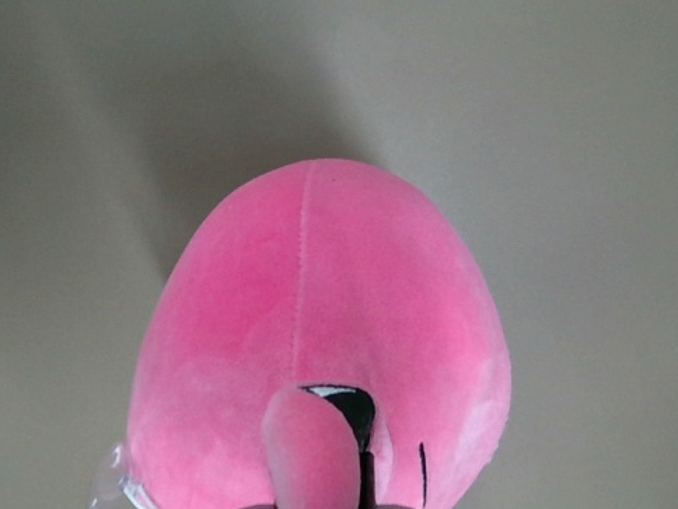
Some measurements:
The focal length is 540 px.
<question>How much distance separates the camera from pixel [429, 0]?</question>
<answer>approximately 35.8cm</answer>
<question>Pixel [615, 38] is how far from the camera?</question>
<answer>approximately 36.3cm</answer>
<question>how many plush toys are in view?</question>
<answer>There is one plush toy in view.</answer>
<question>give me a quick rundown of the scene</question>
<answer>A rounded pink plush with a stitched seam down the middle sits against a plain greyish-beige surface. Its lower part is cut off by the bottom of the frame, where some black details show. A bit of clear plastic is visible at the lower left, and a soft shadow falls behind the plush.</answer>
<question>Relative to the camera, is pixel [561, 100] farther off than the toy at [324, 310]? Return a boolean.</question>
<answer>true</answer>
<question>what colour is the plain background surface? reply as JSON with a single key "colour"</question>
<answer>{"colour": "greyish beige"}</answer>
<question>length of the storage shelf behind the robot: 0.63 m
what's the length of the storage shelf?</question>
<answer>0.63 m</answer>
